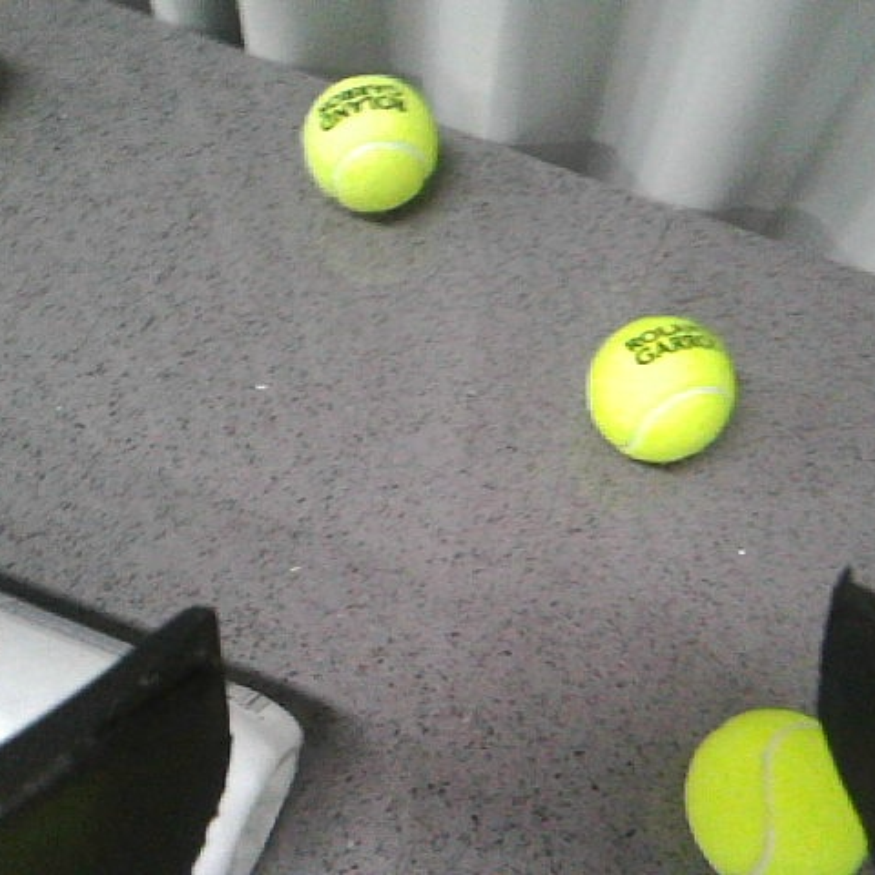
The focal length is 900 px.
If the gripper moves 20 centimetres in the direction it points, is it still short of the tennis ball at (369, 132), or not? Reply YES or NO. YES.
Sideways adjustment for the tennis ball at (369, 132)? From here, 7.4 centimetres left.
